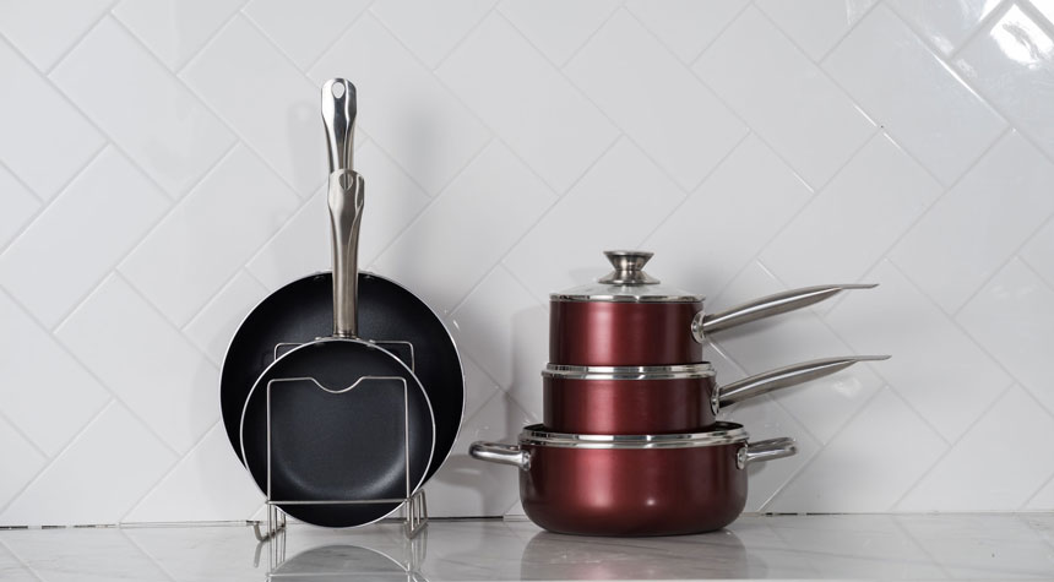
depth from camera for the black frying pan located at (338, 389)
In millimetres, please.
1759 millimetres
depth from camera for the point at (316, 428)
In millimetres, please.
1759 millimetres
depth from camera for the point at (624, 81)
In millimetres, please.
1871 millimetres
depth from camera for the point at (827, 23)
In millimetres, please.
1883 millimetres
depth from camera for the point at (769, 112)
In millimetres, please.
1879 millimetres
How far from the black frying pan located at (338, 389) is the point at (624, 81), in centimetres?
46.3 centimetres
